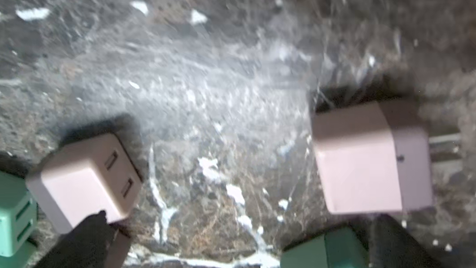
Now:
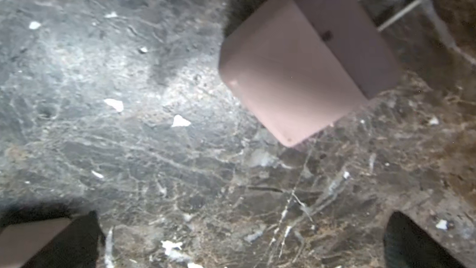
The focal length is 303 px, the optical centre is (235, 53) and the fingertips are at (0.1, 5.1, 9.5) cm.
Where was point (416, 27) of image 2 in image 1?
out of view
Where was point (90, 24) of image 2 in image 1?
out of view
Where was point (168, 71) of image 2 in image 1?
out of view
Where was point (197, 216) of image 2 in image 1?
[227, 126]
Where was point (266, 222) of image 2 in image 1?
[297, 129]
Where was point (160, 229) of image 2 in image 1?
[195, 143]
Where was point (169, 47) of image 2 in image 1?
out of view
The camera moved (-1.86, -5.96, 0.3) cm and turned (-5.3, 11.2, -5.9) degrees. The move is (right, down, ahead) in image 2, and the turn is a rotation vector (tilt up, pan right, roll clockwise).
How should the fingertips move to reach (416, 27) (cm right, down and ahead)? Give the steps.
In image 1: out of view, so can't triangulate
Depth ≈ 11.5 cm
Right of the camera = (x - centre x) * depth / focal length = (416 - 235) * 11.5 / 303 = 6.9 cm
Down from the camera = (y - centre y) * depth / focal length = (27 - 53) * 11.5 / 303 = -1.0 cm
From the fingertips = (right, down, depth) - fingertips = (6.9, -1.0, 11.5) - (0.1, 5.1, 9.5) = (6.8, -6.1, 2.0) cm
Between the fingers? no
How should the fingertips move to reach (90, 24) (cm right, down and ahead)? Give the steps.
In image 1: out of view, so can't triangulate
Depth ≈ 11.3 cm
Right of the camera = (x - centre x) * depth / focal length = (90 - 235) * 11.3 / 303 = -5.4 cm
Down from the camera = (y - centre y) * depth / focal length = (24 - 53) * 11.3 / 303 = -1.1 cm
From the fingertips = (right, down, depth) - fingertips = (-5.4, -1.1, 11.3) - (0.1, 5.1, 9.5) = (-5.5, -6.2, 1.8) cm
Between the fingers? no
